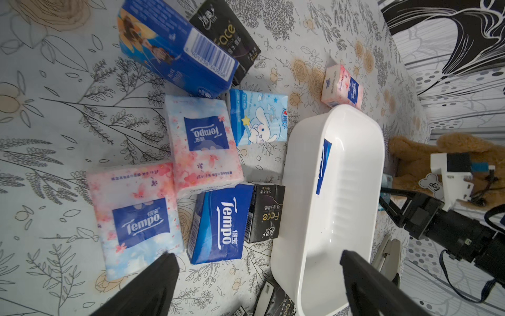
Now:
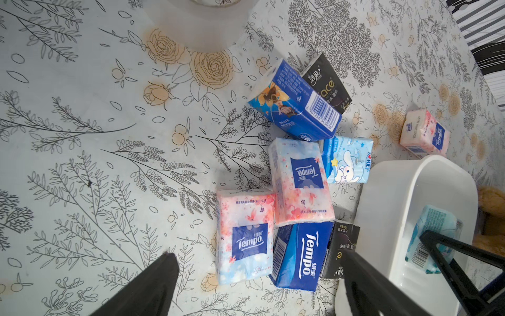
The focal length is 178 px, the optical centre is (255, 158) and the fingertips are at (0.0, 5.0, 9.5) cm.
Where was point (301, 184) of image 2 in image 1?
[198, 146]
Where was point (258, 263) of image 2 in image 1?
[160, 245]
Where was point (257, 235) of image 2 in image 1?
[152, 213]
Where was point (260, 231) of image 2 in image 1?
[155, 208]
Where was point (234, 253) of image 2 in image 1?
[122, 241]
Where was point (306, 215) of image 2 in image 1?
[204, 180]
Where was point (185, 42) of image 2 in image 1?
out of view
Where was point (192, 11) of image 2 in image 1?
out of view
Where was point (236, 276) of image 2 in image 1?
[132, 265]
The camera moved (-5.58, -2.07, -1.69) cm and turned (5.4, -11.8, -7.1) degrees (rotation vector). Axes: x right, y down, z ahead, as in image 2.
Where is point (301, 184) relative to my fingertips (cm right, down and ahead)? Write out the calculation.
Same point in image 1: (198, 146)
Lens distortion: small
Without the rotation = (198, 146) rotated by (-5.4, 11.8, 7.1) degrees = (237, 159)
Shift in x = 237 - 301 = -64 px
Pixels from centre = 237 - 255 = -18 px
Depth = (focal length * move right - pixels from centre * move ahead) / shift = (178 * (-5.58) - (-18) * (-1.69)) / (-64) = (-993.24 - 30.42) / (-64) = -1023.66 / (-64) = 16.0 cm
Right of the camera ≈ 4.1 cm
Down from the camera ≈ 2.1 cm
From the fingertips = (right, down, depth) - fingertips = (4.1, 2.1, 16.0) - (0.0, 5.0, 9.5) = (4.1, -2.9, 6.5) cm
If I closed now, would that point be between the fingertips? no
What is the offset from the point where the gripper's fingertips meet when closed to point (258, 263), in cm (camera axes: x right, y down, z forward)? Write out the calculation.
Same point in image 1: (160, 245)
Lens distortion: small
Without the rotation = (160, 245) rotated by (-5.4, 11.8, 7.1) degrees = (190, 248)
Shift in x = 190 - 258 = -68 px
Pixels from centre = 190 - 255 = -65 px
Depth = (focal length * move right - pixels from centre * move ahead) / shift = (178 * (-5.58) - (-65) * (-1.69)) / (-68) = (-993.24 - 109.85) / (-68) = -1103.09 / (-68) = 16.2 cm
Right of the camera ≈ 0.3 cm
Down from the camera ≈ 9.0 cm
From the fingertips = (right, down, depth) - fingertips = (0.3, 9.0, 16.2) - (0.0, 5.0, 9.5) = (0.3, 4.0, 6.7) cm
If I closed now, would that point be between the fingertips? no
